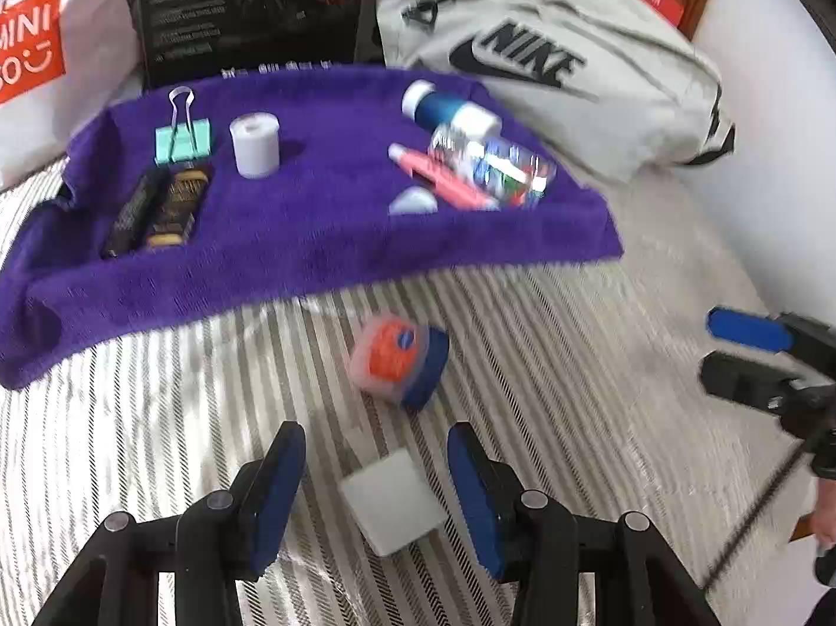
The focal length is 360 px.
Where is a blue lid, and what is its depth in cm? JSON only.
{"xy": [427, 371], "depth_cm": 13.6}
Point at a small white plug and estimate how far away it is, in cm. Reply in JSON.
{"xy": [412, 201], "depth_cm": 17.4}
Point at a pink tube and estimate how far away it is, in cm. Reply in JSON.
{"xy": [437, 177], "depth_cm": 20.6}
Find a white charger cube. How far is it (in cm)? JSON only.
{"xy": [392, 504], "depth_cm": 10.4}
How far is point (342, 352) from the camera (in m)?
0.155
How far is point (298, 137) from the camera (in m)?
0.227
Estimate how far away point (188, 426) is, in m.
0.130
